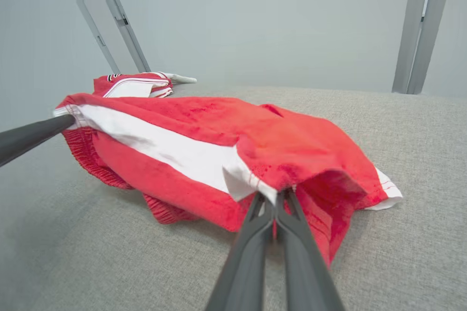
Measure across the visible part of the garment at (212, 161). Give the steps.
Real size ≈ 30.8 cm
Endpoints: (53, 112), (369, 210)
Size in the image = √((369 − 53)² + (210 − 112)²) = 331 px
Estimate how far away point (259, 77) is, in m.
0.788
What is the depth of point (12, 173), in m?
0.357
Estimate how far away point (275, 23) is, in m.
0.656
